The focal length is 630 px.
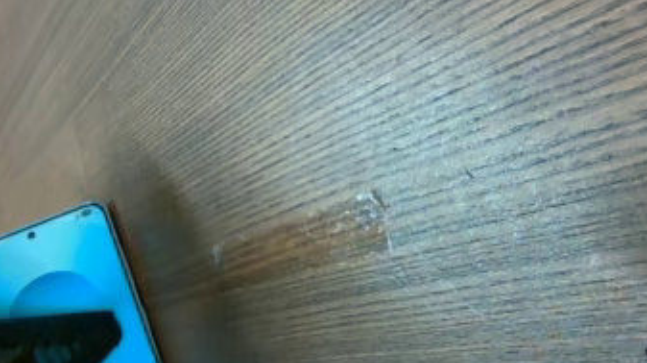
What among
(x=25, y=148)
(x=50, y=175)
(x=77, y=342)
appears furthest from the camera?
(x=25, y=148)

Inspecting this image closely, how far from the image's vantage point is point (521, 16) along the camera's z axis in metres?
0.13

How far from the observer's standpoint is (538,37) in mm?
129

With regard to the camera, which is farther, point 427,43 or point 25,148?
point 25,148

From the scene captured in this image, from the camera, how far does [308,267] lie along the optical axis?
0.632 ft

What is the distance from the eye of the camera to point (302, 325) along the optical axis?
0.20 meters

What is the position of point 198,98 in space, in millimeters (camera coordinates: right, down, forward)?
(-45, -30, 228)

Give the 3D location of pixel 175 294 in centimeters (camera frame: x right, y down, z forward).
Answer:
(-6.0, 4.6, 25.7)

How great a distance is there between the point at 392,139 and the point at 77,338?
0.17m

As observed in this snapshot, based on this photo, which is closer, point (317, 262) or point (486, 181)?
point (486, 181)

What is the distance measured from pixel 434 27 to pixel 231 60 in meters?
0.09

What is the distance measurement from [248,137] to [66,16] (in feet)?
0.53

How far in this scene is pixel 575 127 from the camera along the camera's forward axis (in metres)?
0.13

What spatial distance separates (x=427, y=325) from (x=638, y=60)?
3.24 inches

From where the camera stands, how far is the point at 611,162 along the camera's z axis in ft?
0.40

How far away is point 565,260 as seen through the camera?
131 millimetres

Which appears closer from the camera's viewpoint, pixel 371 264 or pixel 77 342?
pixel 371 264

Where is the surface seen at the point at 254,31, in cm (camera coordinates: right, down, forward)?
(-2.2, -4.8, 20.0)

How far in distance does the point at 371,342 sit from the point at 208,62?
0.11m

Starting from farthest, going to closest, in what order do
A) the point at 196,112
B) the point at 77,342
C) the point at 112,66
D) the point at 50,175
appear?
the point at 50,175 > the point at 112,66 > the point at 77,342 > the point at 196,112

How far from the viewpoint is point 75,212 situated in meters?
0.28

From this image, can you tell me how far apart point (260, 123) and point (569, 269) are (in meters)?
0.11

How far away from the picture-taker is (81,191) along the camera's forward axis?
1.040 feet
